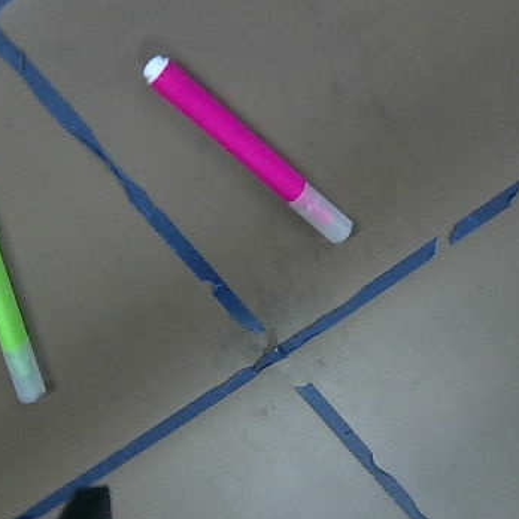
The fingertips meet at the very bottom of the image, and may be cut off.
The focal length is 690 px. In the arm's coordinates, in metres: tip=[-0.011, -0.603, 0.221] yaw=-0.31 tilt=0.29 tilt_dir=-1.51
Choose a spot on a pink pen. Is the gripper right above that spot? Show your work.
Pink pen: at (167, 78)
Going straight down, the gripper lands at: (245, 211)
Error right in the picture ~ -0.036 m
Error up in the picture ~ 0.073 m
Picture right, in the arm's axes = (cos(yaw), sin(yaw)) = (cos(-0.31), sin(-0.31)) = (0.952, -0.305)
Picture up, in the arm's axes = (-sin(yaw), cos(yaw)) = (0.305, 0.952)
Move = error right * picture right + error up * picture up = -0.036 * (0.952, -0.305) + 0.073 * (0.305, 0.952) = (-0.012, 0.080) m
Goal = tip + move = (-0.011, -0.603) + (-0.012, 0.080) = (-0.023, -0.523) m
Distance to move = sqrt((-0.012)**2 + 0.080**2) = 0.081 m
Lined up (within 0.02 m)? 0.081 >= 0.02, so no
